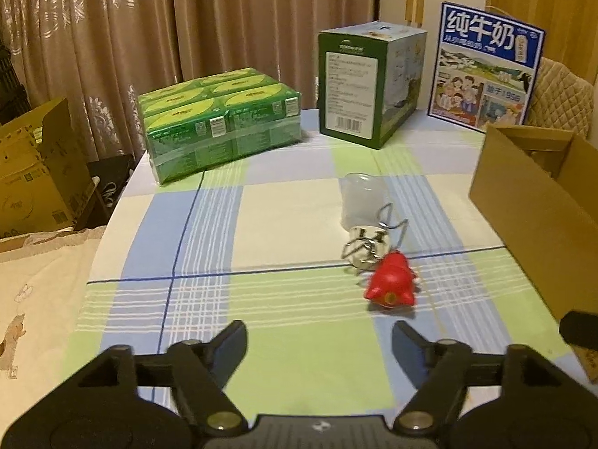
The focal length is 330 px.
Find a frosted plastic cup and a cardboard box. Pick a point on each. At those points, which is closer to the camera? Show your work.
Frosted plastic cup: at (365, 193), depth: about 37.7 cm
Cardboard box: at (580, 227), depth: about 26.4 cm
Compare the depths: 26.4 < 37.7
Answer: cardboard box
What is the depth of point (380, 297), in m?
0.318
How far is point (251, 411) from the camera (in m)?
0.257
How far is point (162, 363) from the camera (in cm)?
8.6
